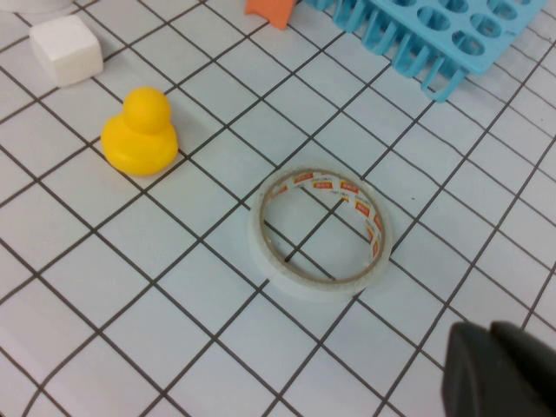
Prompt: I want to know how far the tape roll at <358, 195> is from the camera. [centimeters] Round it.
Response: Estimated at 36 centimeters.

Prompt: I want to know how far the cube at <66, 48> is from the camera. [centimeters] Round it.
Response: Estimated at 34 centimeters.

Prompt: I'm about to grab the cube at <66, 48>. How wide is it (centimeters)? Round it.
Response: Something like 4 centimeters.

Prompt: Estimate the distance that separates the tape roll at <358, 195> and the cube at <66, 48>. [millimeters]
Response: Roughly 212 millimeters.

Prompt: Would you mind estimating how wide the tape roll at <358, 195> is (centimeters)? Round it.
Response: 9 centimeters, roughly.

